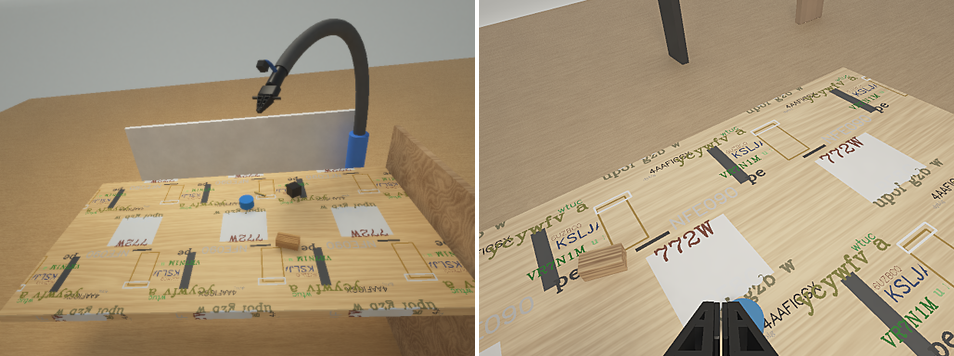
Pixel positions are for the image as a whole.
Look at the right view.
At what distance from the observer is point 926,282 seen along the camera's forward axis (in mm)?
423

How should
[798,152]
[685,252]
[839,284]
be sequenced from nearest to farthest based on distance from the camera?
[839,284] → [685,252] → [798,152]

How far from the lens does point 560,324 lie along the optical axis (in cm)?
42.8

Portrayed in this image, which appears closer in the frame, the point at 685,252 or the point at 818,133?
the point at 685,252

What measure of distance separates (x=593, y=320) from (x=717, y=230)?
0.726 ft

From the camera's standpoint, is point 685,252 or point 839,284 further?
point 685,252

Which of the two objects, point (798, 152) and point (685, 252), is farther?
point (798, 152)

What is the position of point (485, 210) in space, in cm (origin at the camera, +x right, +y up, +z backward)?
(-108.1, -15.2, -145.5)

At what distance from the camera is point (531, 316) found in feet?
1.441

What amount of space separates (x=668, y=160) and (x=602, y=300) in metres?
0.302

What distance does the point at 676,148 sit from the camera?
26.67 inches

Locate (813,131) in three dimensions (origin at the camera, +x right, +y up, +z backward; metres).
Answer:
(0.210, 0.101, -0.676)

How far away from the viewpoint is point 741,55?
238.6 centimetres

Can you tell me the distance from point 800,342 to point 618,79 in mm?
2262

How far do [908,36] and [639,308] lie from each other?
2.768 m

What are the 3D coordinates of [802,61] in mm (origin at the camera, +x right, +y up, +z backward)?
(615, 837, -2224)

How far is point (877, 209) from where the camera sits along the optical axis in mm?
516

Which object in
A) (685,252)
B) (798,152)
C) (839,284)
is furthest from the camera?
(798,152)

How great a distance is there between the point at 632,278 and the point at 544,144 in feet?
5.295

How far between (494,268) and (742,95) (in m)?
1.694

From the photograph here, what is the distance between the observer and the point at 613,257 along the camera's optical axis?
464 mm

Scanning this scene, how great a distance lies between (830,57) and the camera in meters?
2.219

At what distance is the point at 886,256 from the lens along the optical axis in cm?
45.5
